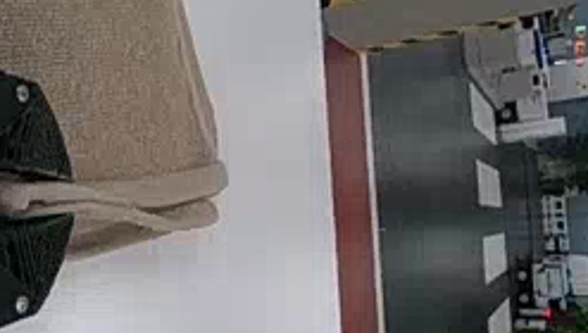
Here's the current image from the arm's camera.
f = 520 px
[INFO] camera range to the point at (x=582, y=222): 1224.6 centimetres
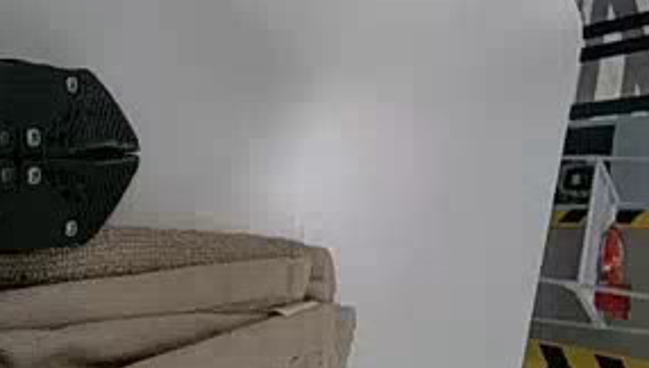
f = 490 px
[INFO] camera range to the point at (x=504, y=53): 43.7 centimetres
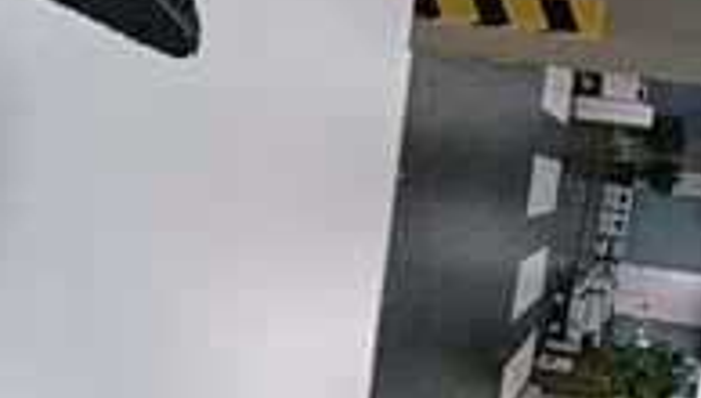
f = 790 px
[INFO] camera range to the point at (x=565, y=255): 954.1 centimetres
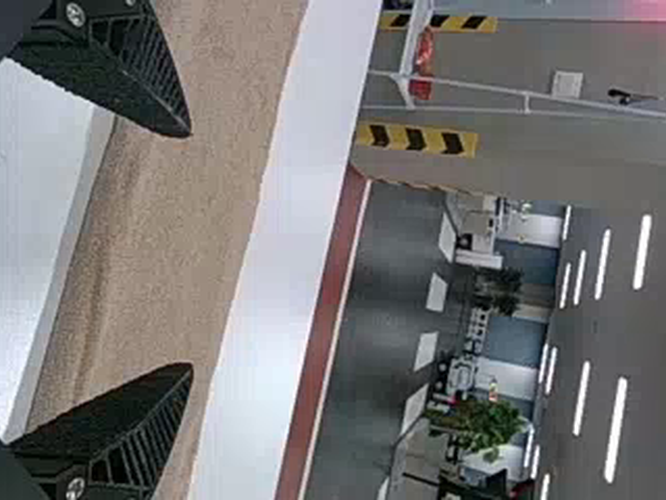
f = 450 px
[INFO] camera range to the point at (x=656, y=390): 430.1 centimetres
